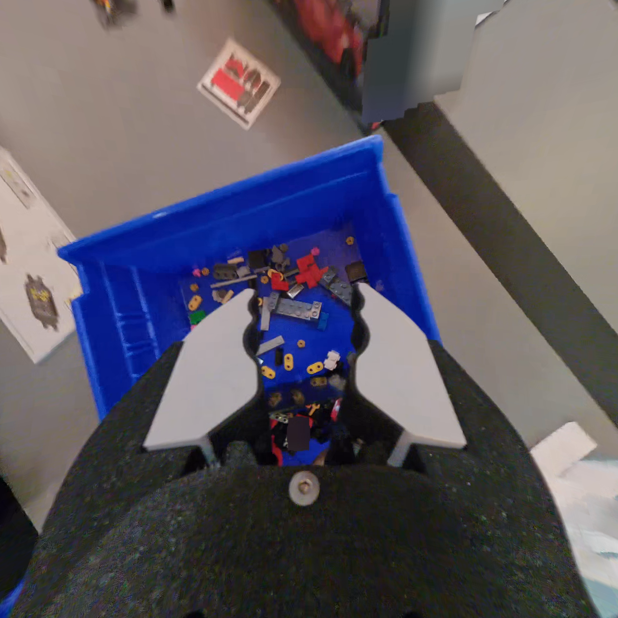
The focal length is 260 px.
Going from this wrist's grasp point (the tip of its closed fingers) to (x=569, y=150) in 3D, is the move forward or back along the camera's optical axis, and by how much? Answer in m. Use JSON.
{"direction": "forward", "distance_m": 0.075}

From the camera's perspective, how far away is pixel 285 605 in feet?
0.122

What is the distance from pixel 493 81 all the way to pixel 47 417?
0.557 metres

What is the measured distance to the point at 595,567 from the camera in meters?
0.213

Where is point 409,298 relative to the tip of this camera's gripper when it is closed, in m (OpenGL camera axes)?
(0.062, -0.003, -0.012)

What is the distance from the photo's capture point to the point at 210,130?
0.829 ft

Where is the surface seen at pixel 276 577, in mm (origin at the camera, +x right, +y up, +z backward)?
(-5, -41, -40)

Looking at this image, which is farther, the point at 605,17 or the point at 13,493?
the point at 13,493

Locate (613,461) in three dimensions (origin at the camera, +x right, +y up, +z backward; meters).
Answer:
(0.260, -0.131, -0.222)

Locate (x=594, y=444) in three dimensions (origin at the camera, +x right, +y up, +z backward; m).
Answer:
(0.248, -0.118, -0.225)

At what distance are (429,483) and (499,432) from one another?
0.086 feet

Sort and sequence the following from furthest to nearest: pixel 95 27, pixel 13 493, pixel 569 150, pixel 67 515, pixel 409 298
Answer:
pixel 13 493 → pixel 95 27 → pixel 569 150 → pixel 409 298 → pixel 67 515

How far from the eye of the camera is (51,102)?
0.269 meters

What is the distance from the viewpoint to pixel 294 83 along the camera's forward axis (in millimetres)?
241

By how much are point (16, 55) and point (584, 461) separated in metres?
0.676

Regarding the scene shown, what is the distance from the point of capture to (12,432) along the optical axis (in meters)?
0.299

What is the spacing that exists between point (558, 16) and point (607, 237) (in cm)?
18.6

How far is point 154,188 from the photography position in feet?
0.863

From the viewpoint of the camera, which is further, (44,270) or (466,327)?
(44,270)

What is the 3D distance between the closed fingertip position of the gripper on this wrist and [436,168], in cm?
18.6

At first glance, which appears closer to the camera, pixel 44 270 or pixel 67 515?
pixel 67 515

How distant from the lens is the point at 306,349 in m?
0.252

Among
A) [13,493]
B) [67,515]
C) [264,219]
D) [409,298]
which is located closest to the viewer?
[67,515]

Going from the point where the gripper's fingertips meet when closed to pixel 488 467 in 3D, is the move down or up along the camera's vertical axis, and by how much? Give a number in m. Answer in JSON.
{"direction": "down", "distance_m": 0.044}

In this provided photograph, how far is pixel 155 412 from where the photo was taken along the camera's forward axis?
2.67 inches

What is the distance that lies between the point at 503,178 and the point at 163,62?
0.338 metres

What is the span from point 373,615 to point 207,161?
309 mm
